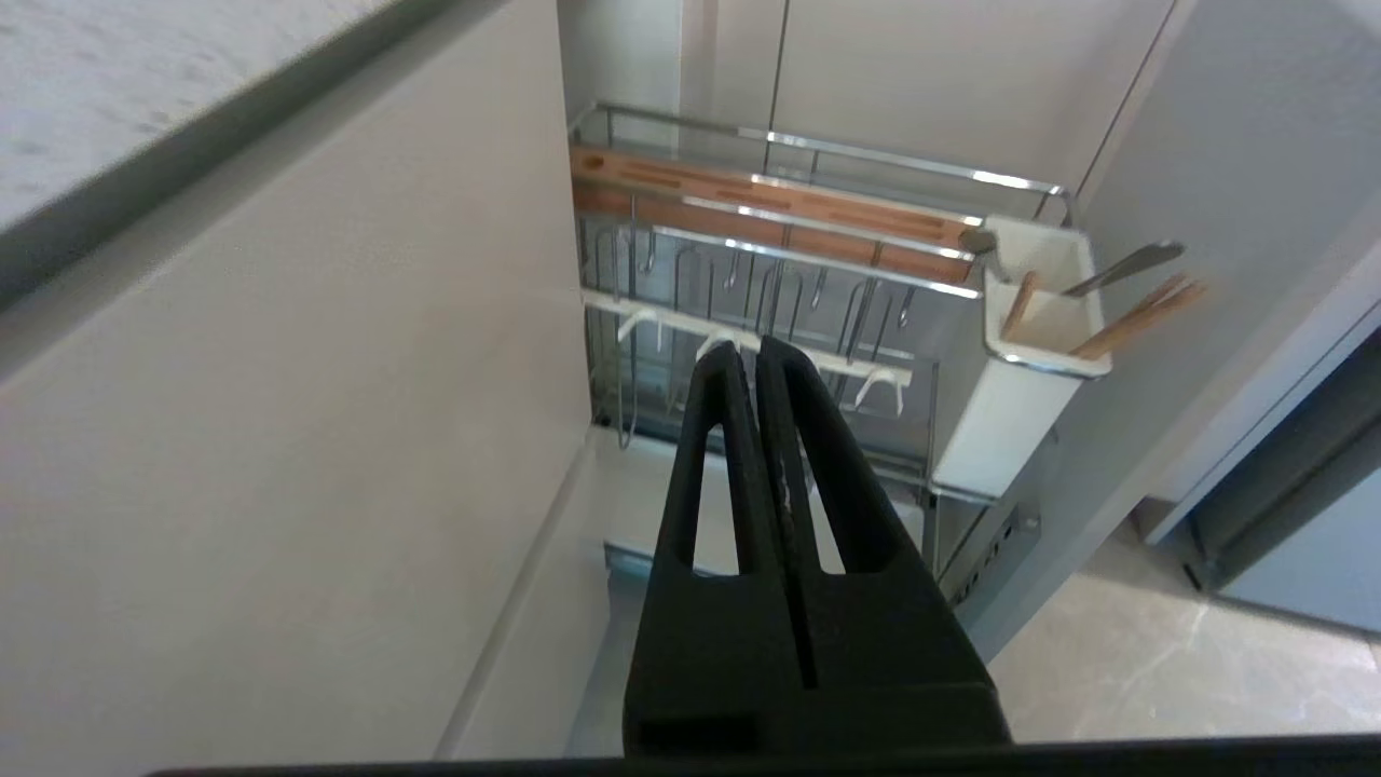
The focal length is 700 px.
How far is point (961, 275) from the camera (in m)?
0.531
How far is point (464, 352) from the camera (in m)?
0.323
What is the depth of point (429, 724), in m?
0.382
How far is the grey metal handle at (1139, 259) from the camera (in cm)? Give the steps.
Real span ≈ 8.2 cm
Opposite edges: (1062, 291), (1182, 243)
Span in pixels = √((1182 - 1062)² + (291 - 243)²) = 129 px
Depth = focal length · real span / span in pixels = 700 · 8.2 / 129 = 44.5 cm
